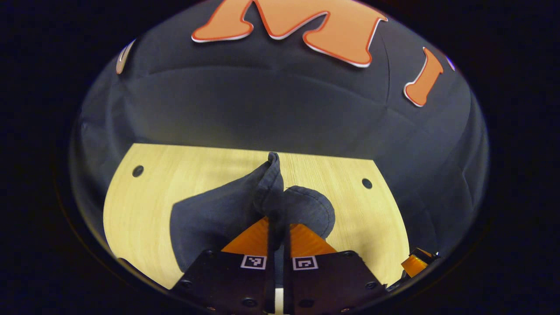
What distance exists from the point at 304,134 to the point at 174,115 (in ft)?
1.359

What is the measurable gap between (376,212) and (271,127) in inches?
19.57

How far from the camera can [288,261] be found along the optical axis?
0.067 meters

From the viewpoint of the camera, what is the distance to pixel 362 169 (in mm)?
544

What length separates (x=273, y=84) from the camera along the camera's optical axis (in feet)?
0.893

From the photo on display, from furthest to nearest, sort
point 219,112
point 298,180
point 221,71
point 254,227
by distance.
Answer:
point 298,180, point 219,112, point 221,71, point 254,227

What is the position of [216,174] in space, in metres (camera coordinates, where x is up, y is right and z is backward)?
(-0.055, -0.202, -0.416)

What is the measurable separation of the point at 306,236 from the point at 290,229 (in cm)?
1.9

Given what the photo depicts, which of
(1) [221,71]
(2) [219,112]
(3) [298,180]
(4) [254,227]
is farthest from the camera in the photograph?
(3) [298,180]

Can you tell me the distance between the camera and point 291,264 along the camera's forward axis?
0.062 metres

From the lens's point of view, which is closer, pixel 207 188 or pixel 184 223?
pixel 184 223

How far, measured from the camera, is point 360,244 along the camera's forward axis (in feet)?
0.931

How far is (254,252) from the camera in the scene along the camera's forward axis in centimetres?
7.6

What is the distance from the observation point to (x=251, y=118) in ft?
1.175

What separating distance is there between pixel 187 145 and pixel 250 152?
24.8 cm

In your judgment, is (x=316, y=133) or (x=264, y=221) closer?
(x=264, y=221)

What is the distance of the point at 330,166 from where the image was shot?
20.41 inches

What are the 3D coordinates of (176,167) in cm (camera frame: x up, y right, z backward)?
(-3.0, -35.6, -39.3)

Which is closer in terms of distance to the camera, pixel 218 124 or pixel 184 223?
pixel 184 223

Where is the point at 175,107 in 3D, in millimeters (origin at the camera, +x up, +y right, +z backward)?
(165, -292, -287)

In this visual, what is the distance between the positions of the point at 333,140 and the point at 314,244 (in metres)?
0.443

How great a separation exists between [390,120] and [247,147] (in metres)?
0.534

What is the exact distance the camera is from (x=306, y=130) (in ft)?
1.372
